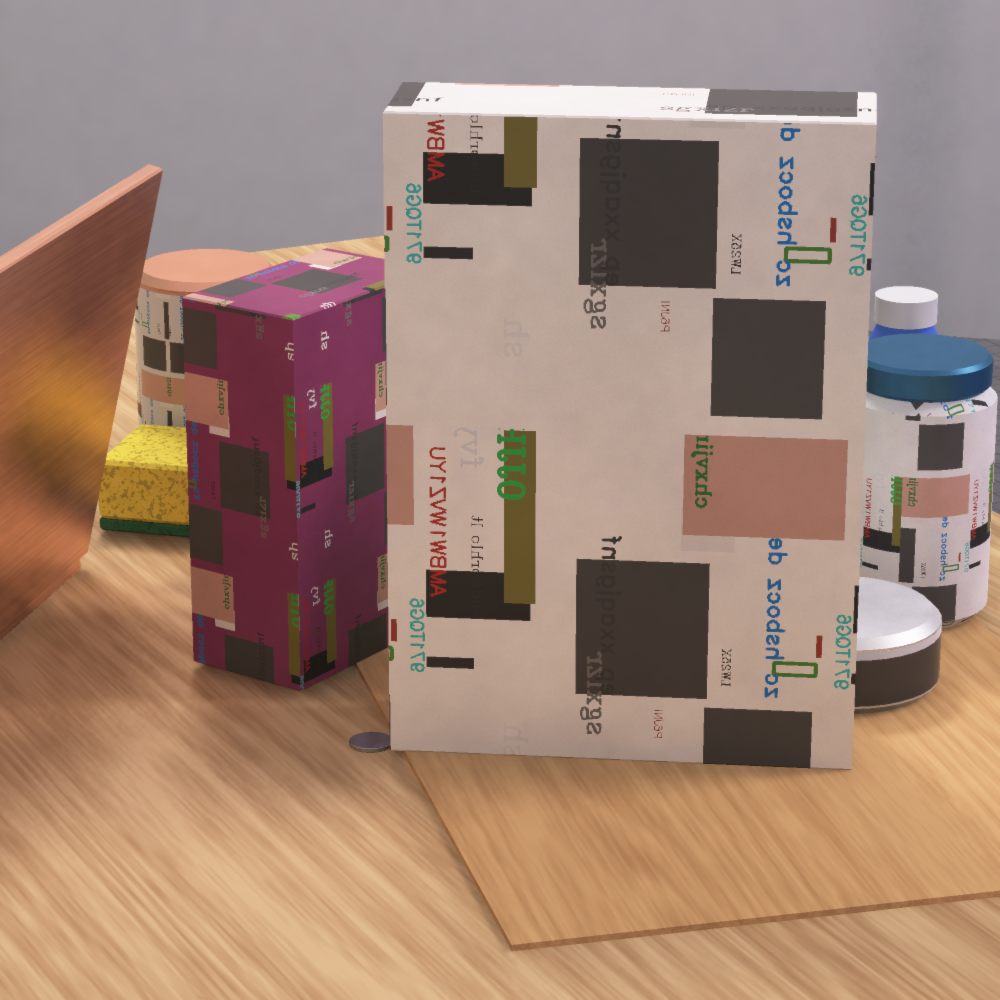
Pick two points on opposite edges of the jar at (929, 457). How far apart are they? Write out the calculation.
True size ~ 12.0 cm
Opposite edges: (924, 595), (934, 334)
Size in the image = sqrt((934 - 924)**2 + (595 - 334)**2) = 261 px
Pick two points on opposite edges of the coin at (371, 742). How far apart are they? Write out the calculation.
True size ~ 1.7 cm
Opposite edges: (349, 742), (389, 742)
Size in the image = 389 - 349 = 40 px
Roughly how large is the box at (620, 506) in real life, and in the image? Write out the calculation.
True size ~ 27.8 cm
Opposite edges: (615, 759), (630, 87)
Size in the image = sqrt((630 - 615)**2 + (759 - 87)**2) = 672 px
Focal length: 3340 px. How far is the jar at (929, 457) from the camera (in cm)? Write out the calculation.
Depth = focal length * true size / size in the image = 3340 * 12.0 / 261 = 153.6 cm
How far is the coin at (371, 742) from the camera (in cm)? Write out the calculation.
Depth = focal length * true size / size in the image = 3340 * 1.7 / 40 = 141.9 cm
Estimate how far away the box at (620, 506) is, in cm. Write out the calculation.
Depth = focal length * true size / size in the image = 3340 * 27.8 / 672 = 138.2 cm
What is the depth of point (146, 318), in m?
1.70
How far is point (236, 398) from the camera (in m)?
1.44
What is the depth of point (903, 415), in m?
1.49
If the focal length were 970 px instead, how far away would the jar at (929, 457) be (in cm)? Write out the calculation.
Depth = focal length * true size / size in the image = 970 * 12.0 / 261 = 44.6 cm
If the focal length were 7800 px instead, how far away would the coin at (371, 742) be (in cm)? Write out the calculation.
Depth = focal length * true size / size in the image = 7800 * 1.7 / 40 = 331.5 cm
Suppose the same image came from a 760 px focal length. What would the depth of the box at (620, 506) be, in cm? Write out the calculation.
Depth = focal length * true size / size in the image = 760 * 27.8 / 672 = 31.4 cm
